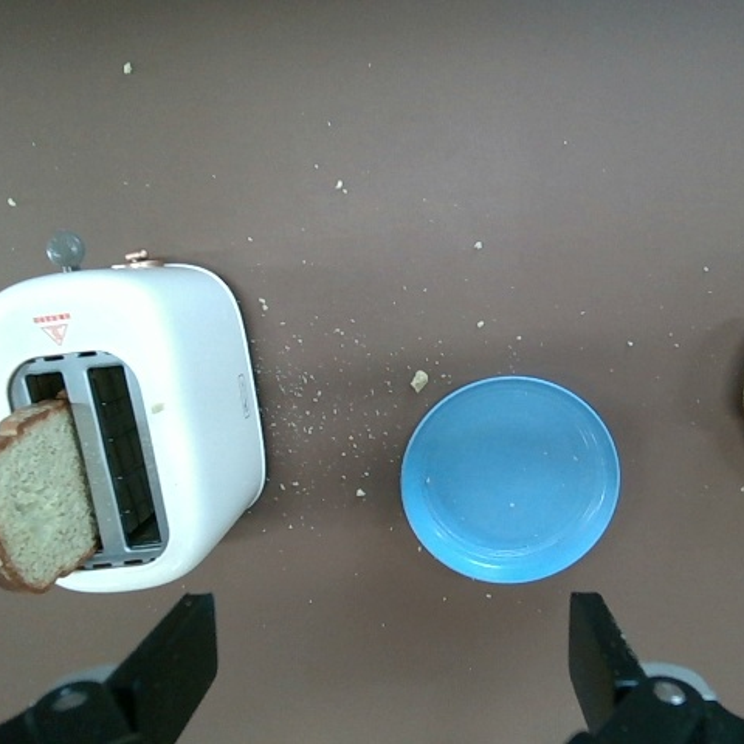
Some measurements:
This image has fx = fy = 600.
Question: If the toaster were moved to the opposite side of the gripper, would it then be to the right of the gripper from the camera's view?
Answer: yes

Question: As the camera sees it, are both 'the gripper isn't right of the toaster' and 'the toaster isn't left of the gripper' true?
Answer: no

